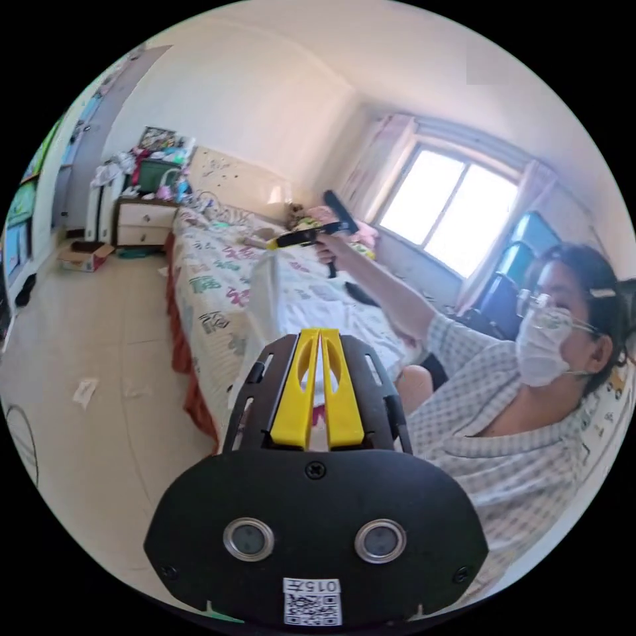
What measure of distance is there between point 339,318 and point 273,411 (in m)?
0.708

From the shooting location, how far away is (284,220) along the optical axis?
2.364 metres

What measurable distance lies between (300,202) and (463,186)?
225.5 cm

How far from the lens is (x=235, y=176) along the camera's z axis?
1.587 m

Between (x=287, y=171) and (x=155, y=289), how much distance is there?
2126 mm

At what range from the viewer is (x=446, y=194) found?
169.9cm

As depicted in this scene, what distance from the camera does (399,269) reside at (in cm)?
206.4

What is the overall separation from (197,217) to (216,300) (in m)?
1.112

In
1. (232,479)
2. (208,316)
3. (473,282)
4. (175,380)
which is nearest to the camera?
(232,479)

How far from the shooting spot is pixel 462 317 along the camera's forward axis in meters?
1.352

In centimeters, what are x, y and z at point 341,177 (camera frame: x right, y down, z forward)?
(30.4, -215.2, 221.4)

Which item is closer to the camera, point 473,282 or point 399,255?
point 473,282

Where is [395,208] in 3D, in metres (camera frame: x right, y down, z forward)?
(1.052, -1.622, 2.185)

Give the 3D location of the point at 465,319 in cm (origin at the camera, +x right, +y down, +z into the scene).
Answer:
(112.6, -3.6, 119.0)

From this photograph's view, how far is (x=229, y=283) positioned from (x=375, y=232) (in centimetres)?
205.5

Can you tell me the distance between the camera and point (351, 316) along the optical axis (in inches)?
33.36

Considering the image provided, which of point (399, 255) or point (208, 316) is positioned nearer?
point (208, 316)

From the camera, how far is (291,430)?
0.206 feet

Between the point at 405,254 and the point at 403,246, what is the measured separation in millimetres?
114

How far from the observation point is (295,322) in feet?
1.947

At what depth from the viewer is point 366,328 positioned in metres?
0.812

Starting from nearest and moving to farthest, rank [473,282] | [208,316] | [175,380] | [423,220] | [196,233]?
[208,316] → [175,380] → [196,233] → [473,282] → [423,220]

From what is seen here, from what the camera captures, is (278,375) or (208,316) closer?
(278,375)
